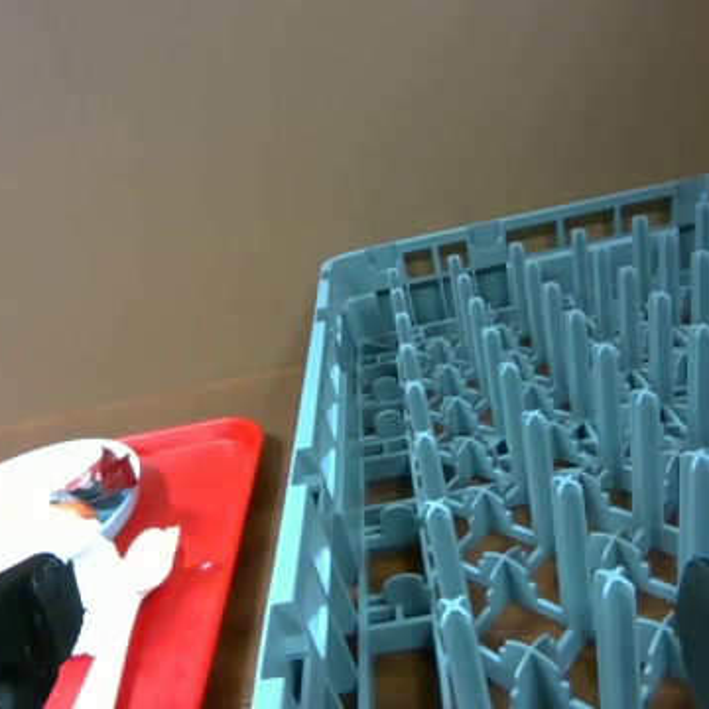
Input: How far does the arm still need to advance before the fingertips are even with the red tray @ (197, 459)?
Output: Roughly 35.5 cm ahead of the tips.
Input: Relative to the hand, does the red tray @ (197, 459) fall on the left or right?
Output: Looks like left.
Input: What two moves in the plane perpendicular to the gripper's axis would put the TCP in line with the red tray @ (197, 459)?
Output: Move the gripper 14.3 cm to the left and 21.8 cm down.
